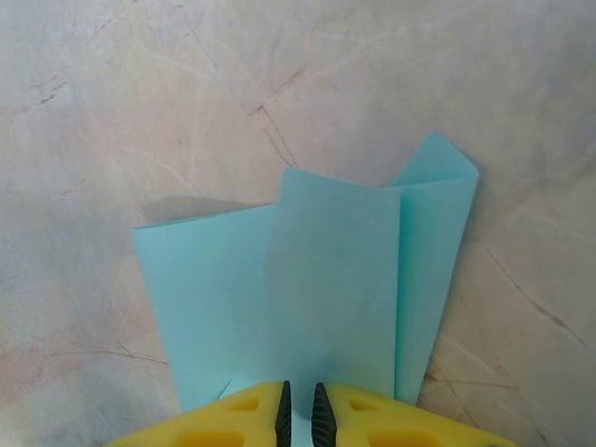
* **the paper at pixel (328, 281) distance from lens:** 8.0 cm
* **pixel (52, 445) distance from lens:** 19.3 cm
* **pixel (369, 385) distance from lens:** 8.1 cm
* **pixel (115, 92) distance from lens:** 10.8 cm
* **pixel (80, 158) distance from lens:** 12.5 cm
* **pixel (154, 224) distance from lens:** 11.1 cm
